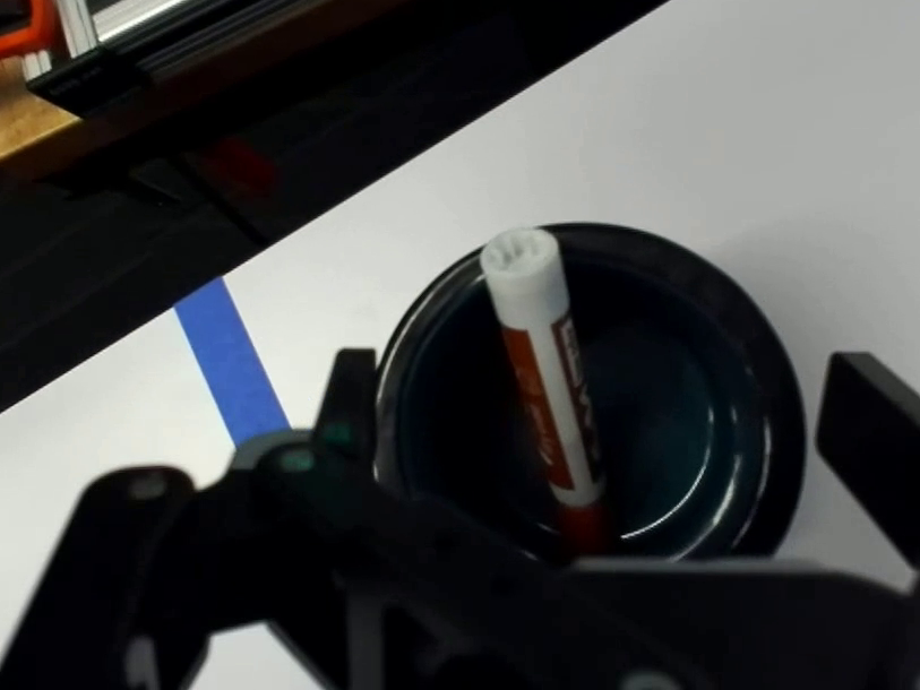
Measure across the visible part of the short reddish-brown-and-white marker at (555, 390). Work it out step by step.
Physical span: about 1.6 cm
Edges: (520, 398), (583, 384)
Span in the image = sqrt((583 - 520)^2 + (398 - 384)^2) = 65 px
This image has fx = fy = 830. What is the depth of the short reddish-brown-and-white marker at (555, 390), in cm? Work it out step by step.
Distance from the camera = focal length * physical span / span in the image = 830 * 1.6 / 65 = 20.4 cm
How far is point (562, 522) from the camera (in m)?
0.26
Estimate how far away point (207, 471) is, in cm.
32.1
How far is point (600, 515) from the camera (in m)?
0.25
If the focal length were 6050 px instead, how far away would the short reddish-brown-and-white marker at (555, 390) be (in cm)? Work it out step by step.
Distance from the camera = focal length * physical span / span in the image = 6050 * 1.6 / 65 = 148.9 cm
